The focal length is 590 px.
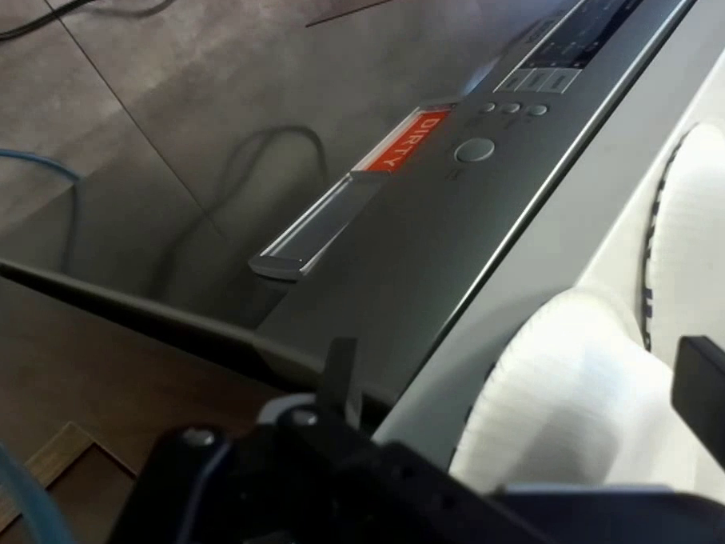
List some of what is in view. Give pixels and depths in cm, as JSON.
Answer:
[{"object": "counter", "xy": [557, 255], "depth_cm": 23.5}]

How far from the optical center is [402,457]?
0.10 m

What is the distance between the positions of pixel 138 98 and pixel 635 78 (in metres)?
0.77

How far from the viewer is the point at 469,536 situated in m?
0.07

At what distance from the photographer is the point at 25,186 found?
82.5 cm

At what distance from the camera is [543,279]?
0.23 meters

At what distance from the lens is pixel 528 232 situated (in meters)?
0.26

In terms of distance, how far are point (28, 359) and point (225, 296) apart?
0.613ft

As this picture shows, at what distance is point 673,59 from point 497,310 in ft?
0.67

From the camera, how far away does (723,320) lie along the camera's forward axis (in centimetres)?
24.7

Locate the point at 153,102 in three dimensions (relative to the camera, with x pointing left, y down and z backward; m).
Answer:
(0.314, -0.256, -0.924)

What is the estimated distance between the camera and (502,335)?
0.21 metres

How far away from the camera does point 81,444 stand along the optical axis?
0.32 m

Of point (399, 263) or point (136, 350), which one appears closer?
point (399, 263)

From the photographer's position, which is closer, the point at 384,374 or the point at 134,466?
the point at 384,374

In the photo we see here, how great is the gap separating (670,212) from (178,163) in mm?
835

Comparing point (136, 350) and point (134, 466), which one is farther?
point (136, 350)

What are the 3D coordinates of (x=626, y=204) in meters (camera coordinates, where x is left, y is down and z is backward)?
(-0.112, -0.029, -0.242)
